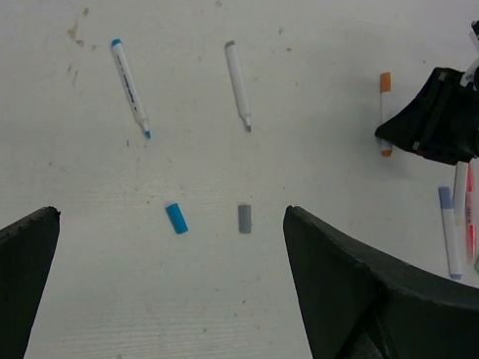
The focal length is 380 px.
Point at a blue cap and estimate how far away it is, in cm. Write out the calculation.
Position in the image: (172, 209)
Edges: (170, 204), (183, 233)
Apparent size = √((183 − 170)² + (233 − 204)²) = 32 px
Physical size ≈ 3.2 cm
Depth = focal length × physical size / apparent size = 380 × 3.2 / 32 = 38.0 cm
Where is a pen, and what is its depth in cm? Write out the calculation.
Position in the image: (122, 62)
Edges: (114, 39), (148, 139)
Apparent size = √((148 − 114)² + (139 − 39)²) = 106 px
Physical size ≈ 11.2 cm
Depth = focal length × physical size / apparent size = 380 × 11.2 / 106 = 40.2 cm
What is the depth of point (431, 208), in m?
0.520
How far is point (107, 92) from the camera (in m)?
0.400
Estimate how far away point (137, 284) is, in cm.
36.7
